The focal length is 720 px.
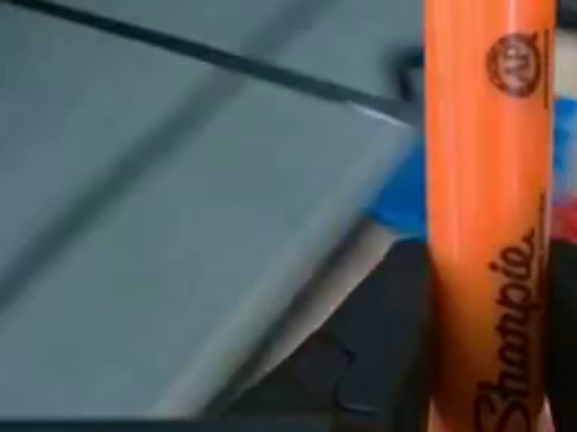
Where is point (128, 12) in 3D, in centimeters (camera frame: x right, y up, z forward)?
(-62.3, 81.4, 296.6)

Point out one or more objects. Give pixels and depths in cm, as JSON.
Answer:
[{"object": "orange marker", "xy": [486, 145], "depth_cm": 8.9}]

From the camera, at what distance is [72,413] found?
67.42 inches

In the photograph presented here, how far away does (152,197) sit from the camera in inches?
83.90

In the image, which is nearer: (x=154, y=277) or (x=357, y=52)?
(x=154, y=277)

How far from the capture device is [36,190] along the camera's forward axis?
2.325m

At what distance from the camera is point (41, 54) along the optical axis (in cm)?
292.4

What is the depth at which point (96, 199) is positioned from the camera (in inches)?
86.82

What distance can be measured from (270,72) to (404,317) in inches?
91.28

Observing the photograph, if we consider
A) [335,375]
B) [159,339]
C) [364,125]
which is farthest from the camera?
[364,125]

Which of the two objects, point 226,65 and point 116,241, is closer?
point 116,241

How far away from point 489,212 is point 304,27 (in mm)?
2480

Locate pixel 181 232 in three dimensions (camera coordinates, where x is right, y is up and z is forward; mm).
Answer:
(-268, -40, 1987)

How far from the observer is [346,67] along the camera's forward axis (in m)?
2.245

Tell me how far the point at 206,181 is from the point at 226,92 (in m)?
0.401

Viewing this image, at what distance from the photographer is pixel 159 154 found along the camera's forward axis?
7.401ft

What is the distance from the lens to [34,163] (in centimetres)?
243.6

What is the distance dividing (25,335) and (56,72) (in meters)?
1.210
